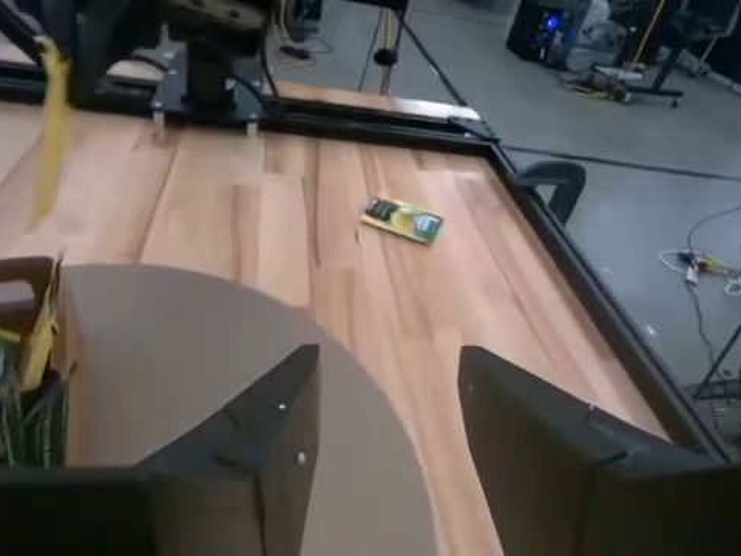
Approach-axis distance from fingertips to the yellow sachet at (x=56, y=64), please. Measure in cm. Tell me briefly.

13.9 cm ahead.

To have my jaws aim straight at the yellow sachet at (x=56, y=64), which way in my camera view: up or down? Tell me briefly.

Up.

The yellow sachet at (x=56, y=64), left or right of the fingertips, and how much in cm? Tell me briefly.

Best guess: 13.9 cm left.

